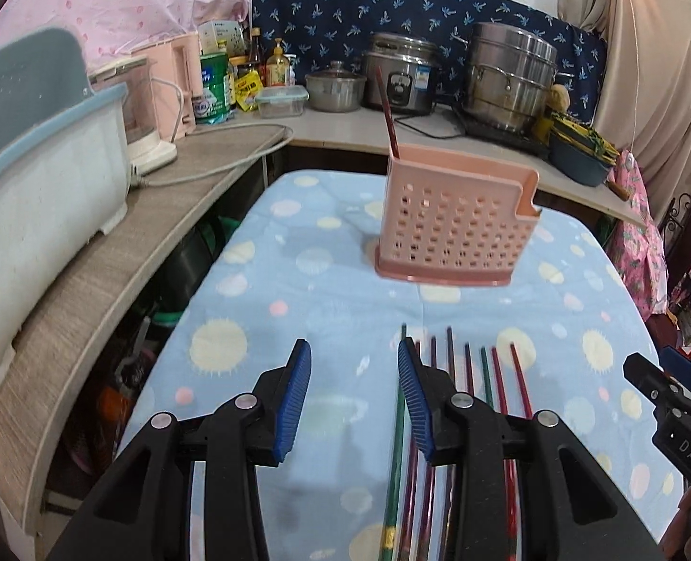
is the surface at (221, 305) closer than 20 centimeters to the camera no
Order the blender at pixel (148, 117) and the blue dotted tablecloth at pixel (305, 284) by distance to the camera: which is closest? the blue dotted tablecloth
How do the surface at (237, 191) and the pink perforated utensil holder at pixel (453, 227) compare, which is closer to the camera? the pink perforated utensil holder at pixel (453, 227)
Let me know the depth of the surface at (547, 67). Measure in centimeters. approximately 49.4 centimeters
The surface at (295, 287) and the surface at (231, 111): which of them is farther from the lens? the surface at (231, 111)
